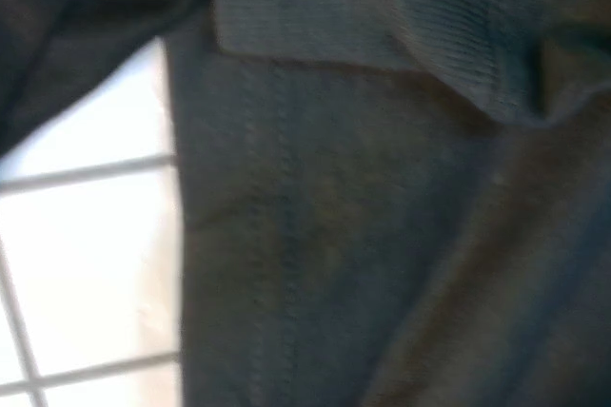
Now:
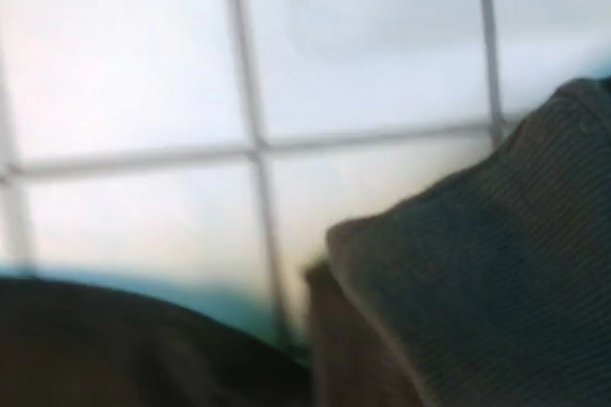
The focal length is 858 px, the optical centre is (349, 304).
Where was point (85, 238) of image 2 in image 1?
out of view
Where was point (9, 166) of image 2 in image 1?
out of view
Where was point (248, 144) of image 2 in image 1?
out of view
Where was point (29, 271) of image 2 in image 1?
out of view
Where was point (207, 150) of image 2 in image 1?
out of view
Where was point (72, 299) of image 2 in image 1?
out of view
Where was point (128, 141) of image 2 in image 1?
out of view
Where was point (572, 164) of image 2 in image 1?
out of view
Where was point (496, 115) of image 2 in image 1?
out of view
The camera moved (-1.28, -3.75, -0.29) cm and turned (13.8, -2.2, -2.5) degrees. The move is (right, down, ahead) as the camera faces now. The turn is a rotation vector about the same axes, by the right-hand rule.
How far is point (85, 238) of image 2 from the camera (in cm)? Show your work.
Same point in image 1: out of view, so can't triangulate
Depth ≈ 16.3 cm
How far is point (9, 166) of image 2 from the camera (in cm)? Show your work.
Same point in image 1: out of view, so can't triangulate
Depth ≈ 16.1 cm
